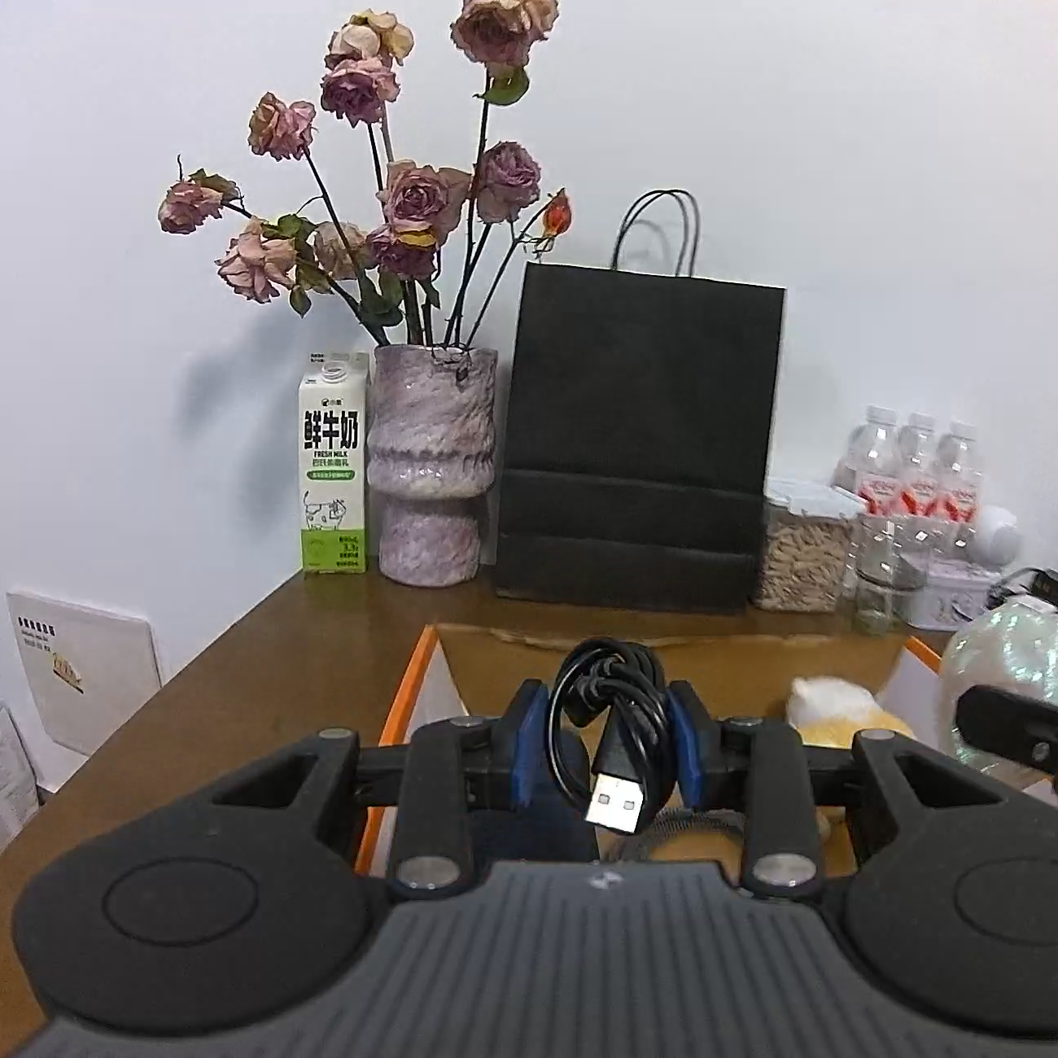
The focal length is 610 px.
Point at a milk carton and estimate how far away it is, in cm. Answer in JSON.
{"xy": [334, 462], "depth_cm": 58.7}
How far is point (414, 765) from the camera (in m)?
0.084
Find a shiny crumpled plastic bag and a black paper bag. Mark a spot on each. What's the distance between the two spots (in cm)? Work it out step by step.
Shiny crumpled plastic bag: at (1020, 660), depth ~ 14.8 cm
Black paper bag: at (642, 440), depth ~ 57.6 cm
Offset across the image ~ 16.1 cm
Depth offset = 57.6 - 14.8 = 42.8 cm
Straight-line distance = sqrt(offset across the image**2 + depth offset**2) = sqrt(16.1**2 + 42.8**2) = 45.7 cm
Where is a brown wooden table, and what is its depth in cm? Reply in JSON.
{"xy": [231, 676], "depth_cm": 39.0}
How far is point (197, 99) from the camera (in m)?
0.528
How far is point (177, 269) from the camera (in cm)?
60.5
